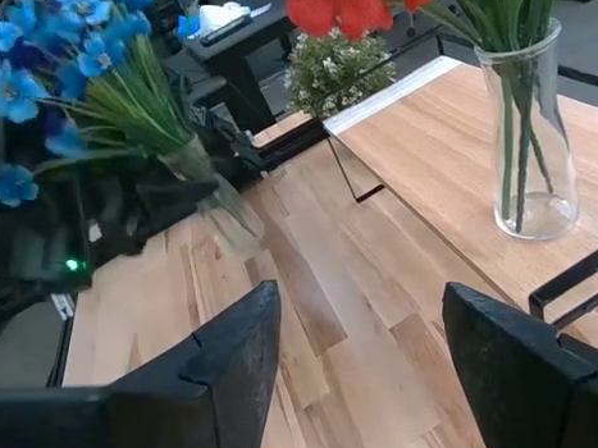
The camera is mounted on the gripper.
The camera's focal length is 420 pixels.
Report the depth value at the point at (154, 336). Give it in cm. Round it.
Approximately 62 centimetres
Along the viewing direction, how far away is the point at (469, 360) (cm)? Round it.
Approximately 9 centimetres
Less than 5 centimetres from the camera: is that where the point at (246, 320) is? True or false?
False
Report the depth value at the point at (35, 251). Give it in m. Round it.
Approximately 0.42 metres
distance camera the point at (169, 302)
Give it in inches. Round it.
Approximately 26 inches
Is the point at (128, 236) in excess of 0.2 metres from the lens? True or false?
True
